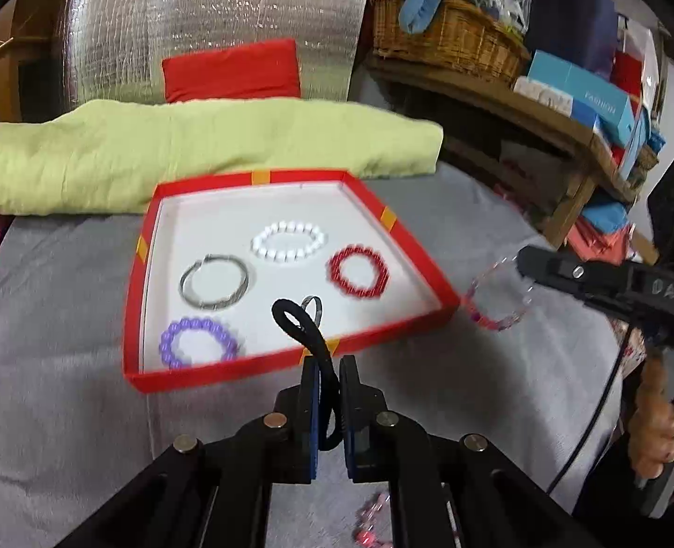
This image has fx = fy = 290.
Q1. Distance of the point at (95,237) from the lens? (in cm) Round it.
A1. 26 cm.

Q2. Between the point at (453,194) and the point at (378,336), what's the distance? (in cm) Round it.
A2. 40 cm.

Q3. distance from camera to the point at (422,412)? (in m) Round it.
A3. 0.18 m.

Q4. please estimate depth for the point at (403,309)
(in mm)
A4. 251 mm.

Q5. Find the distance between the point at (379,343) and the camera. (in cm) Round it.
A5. 22 cm.

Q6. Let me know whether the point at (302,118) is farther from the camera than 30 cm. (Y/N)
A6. Y.

